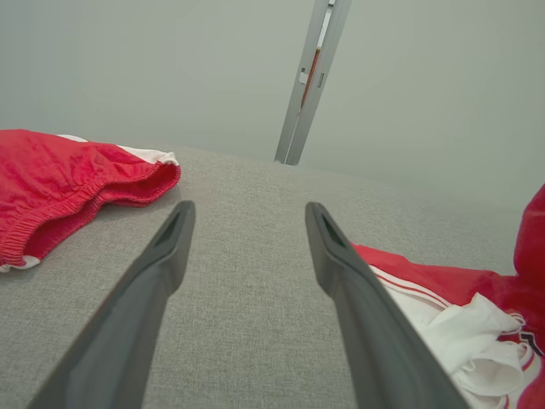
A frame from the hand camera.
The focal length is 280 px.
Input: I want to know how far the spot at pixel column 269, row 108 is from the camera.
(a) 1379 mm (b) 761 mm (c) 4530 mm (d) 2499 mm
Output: b
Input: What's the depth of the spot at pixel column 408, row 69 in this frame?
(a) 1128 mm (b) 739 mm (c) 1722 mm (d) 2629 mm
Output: b
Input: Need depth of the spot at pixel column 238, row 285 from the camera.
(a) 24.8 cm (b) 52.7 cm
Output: a
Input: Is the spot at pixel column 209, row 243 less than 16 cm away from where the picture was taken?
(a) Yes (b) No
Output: b
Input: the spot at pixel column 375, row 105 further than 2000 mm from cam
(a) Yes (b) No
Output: b
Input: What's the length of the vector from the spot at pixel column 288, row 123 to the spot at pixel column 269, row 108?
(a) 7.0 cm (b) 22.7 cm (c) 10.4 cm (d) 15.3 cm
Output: a
